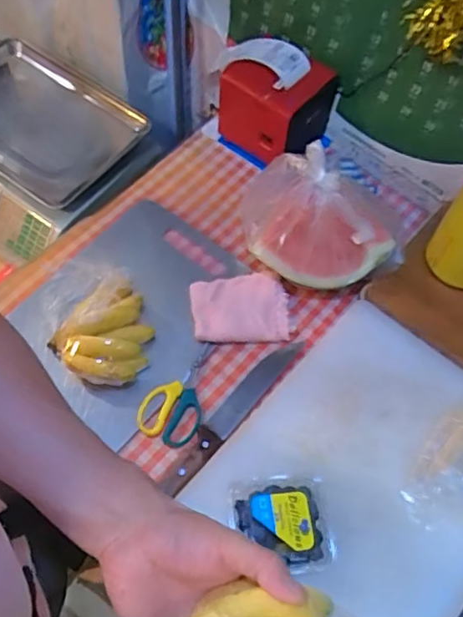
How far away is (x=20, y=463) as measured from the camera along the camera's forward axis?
36.5 centimetres

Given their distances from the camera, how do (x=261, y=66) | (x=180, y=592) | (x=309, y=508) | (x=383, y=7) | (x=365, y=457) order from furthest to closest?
1. (x=261, y=66)
2. (x=383, y=7)
3. (x=365, y=457)
4. (x=309, y=508)
5. (x=180, y=592)

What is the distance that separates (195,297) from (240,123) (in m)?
0.293

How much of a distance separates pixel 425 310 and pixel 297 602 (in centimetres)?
52.4

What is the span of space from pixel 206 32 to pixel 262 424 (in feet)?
2.203

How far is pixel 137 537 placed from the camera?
351 millimetres

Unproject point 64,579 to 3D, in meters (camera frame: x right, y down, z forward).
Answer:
(-0.192, 0.311, 0.619)

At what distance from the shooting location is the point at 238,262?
2.718 ft

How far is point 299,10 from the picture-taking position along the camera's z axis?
83.6 cm

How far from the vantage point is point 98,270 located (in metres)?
0.746

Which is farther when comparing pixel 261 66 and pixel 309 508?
pixel 261 66

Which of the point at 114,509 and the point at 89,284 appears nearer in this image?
the point at 114,509

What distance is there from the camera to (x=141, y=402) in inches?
27.75

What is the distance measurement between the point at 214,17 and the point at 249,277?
45.5 centimetres

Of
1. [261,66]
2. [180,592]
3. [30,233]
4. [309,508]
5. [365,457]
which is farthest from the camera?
[30,233]

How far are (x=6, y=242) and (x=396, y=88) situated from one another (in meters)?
0.658

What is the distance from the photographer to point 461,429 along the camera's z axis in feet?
2.165

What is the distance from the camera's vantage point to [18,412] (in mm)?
373

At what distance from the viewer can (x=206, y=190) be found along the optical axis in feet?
2.958

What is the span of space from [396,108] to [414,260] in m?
0.211

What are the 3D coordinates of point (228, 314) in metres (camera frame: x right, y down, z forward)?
(-0.004, 0.010, 0.750)

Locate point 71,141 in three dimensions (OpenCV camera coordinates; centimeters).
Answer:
(-28.4, -29.0, 106.6)
